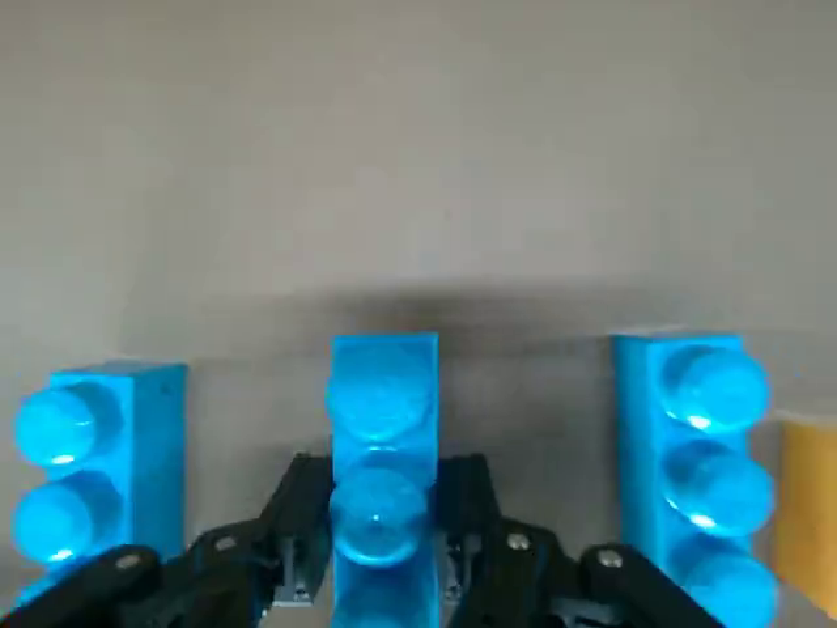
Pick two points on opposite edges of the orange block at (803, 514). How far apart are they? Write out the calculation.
Physical size ≈ 6.6 cm
Endpoints: (803, 419), (803, 594)
Size in pixels = 594 − 419 = 175 px
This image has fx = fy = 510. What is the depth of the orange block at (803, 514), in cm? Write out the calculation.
Depth = focal length × physical size / size in pixels = 510 × 6.6 / 175 = 19.2 cm
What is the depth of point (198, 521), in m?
0.217
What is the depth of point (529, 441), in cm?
20.9
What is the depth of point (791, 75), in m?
0.199
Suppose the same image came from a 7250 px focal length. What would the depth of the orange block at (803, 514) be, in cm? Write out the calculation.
Depth = focal length × physical size / size in pixels = 7250 × 6.6 / 175 = 273.4 cm
